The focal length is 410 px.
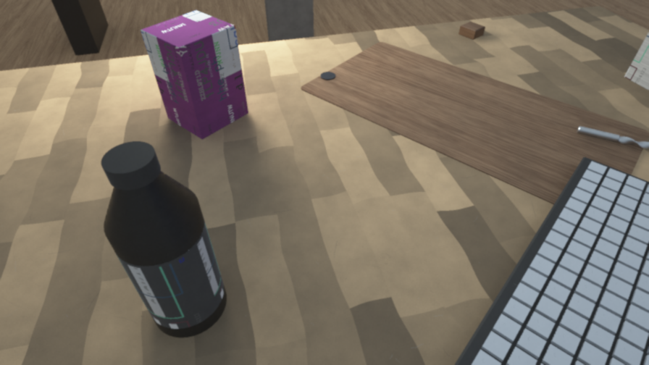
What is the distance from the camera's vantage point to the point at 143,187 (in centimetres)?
24.4

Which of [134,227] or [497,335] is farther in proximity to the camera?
[497,335]

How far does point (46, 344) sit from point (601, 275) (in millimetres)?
461

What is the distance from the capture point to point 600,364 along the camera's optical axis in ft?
0.969

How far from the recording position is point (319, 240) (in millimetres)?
403

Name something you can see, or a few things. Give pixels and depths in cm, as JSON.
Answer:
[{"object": "block", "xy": [471, 30], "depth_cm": 73.2}, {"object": "box", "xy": [198, 72], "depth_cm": 47.2}, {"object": "bottle", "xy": [162, 242], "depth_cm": 25.5}]

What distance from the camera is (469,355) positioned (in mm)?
304

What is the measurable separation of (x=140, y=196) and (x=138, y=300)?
0.502ft

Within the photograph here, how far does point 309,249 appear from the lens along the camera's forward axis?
39.5 cm

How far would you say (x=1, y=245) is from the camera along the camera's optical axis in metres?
0.400

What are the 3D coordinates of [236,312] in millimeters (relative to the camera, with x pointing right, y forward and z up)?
(-74, 346, -110)

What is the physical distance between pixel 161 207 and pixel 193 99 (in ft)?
0.866

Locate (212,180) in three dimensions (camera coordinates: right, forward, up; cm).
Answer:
(-12.7, 46.7, 0.2)

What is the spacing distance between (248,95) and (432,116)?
10.44 inches

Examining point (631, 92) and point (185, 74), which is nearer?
point (185, 74)

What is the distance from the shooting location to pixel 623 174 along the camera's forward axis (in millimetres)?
445

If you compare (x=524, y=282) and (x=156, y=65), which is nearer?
(x=524, y=282)

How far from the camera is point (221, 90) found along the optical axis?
51.1cm
